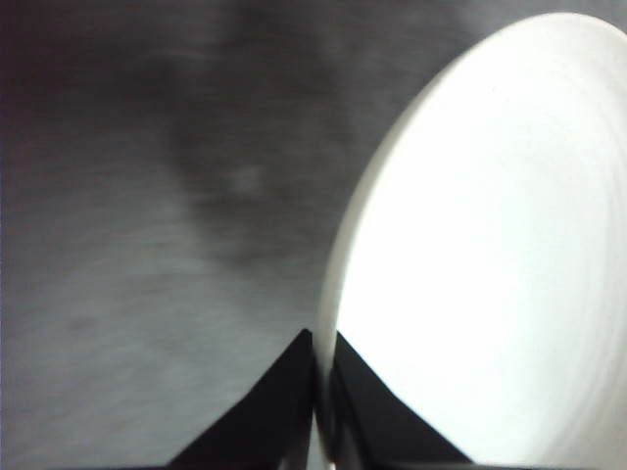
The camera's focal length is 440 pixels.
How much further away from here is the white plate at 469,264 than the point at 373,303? Close to 1 inch.
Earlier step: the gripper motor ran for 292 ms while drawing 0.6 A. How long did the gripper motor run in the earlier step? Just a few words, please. 292 ms
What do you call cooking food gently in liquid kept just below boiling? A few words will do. Simmering
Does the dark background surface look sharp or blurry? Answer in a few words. Blurry
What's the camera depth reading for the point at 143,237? I'd estimate 7 inches.
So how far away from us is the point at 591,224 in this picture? It's 8 inches away.
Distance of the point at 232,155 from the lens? 8 inches, roughly.
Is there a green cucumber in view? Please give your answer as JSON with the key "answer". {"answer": "no"}
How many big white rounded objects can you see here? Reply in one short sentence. There is one big white rounded object.
